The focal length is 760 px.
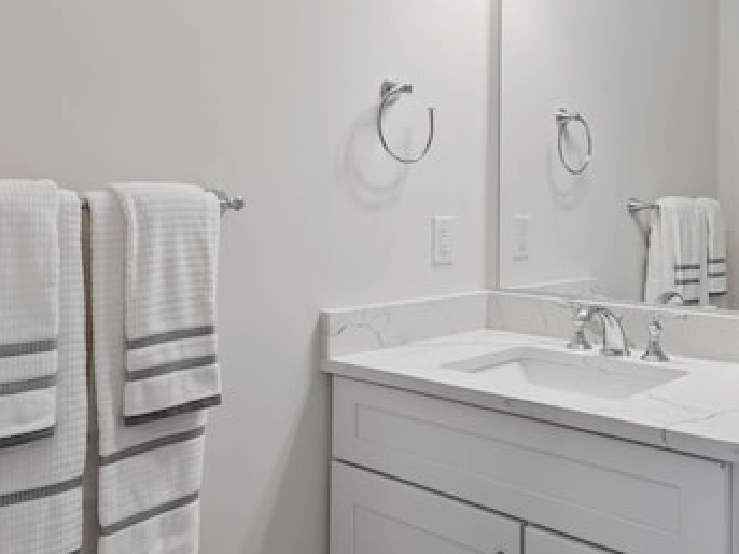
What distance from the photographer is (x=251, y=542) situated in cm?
157

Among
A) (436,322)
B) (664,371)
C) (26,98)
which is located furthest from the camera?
(436,322)

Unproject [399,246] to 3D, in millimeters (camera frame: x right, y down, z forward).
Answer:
(74, -72, 1778)

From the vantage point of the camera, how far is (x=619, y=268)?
5.78 ft

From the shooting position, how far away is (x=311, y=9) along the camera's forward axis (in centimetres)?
158

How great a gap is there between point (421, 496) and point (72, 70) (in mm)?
962

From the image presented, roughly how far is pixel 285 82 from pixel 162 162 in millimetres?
309

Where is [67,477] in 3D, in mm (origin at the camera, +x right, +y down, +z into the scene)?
(-428, 286, 1190)

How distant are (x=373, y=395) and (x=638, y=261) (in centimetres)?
70

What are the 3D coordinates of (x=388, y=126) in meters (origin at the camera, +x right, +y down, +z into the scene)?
(0.05, -0.35, 1.73)

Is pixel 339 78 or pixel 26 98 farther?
pixel 339 78

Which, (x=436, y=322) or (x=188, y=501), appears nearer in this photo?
(x=188, y=501)

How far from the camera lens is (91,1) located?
1.30 metres

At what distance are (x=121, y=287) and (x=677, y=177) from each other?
3.87 ft

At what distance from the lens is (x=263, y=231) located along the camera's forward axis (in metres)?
1.53

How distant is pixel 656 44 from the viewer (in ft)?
5.54

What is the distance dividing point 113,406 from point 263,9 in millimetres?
792

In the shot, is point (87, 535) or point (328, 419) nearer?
point (87, 535)

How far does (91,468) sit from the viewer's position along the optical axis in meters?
1.30

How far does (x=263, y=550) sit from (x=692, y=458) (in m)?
0.89

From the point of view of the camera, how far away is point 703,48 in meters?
1.58

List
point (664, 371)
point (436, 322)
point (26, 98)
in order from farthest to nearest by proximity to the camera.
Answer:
point (436, 322) → point (664, 371) → point (26, 98)

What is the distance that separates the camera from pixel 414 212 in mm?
1806
